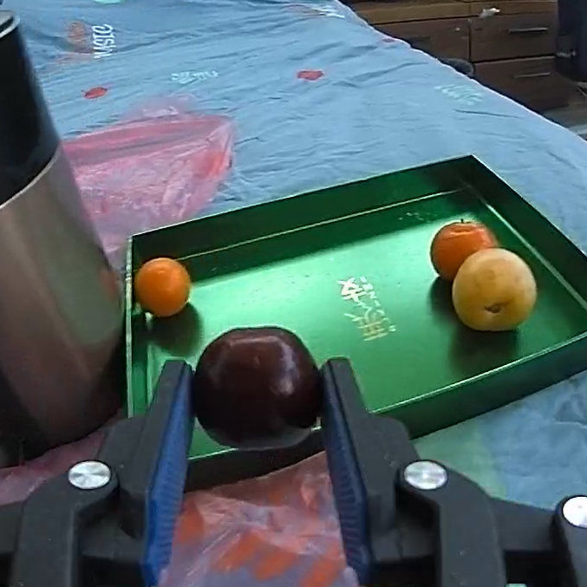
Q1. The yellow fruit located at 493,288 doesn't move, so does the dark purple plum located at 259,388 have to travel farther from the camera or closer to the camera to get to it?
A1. farther

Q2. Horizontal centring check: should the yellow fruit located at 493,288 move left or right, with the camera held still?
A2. left

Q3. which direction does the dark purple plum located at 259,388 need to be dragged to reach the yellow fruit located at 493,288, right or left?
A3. right

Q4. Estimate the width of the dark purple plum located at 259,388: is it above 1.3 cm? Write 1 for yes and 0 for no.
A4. 1

